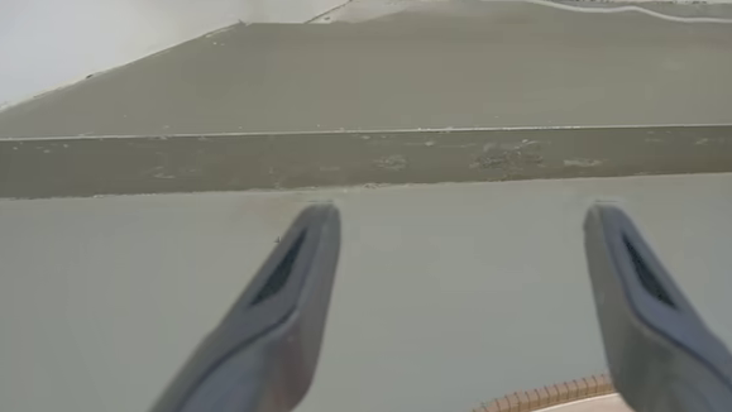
What's the depth to the raised grey step at (417, 154)?
(A) 100.3 cm
(B) 66.5 cm
(C) 151.1 cm
(B)

Quick one: depth of pixel (515, 324)?
(A) 55.6 cm
(B) 20.7 cm
(C) 33.9 cm
(D) 91.2 cm
(A)

From where the camera sits, does pixel (384, 368) lie nearer than pixel (0, 105)?
(A) No
(B) Yes
(B)

Measure the raised grey step at (417, 154) to pixel (515, 324), straight line.
(A) 12.3 cm
(B) 21.2 cm
(B)

Range to pixel (244, 65)?
(A) 38.3 cm
(B) 10.2 cm
(C) 19.8 cm
(D) 74.2 cm
(D)

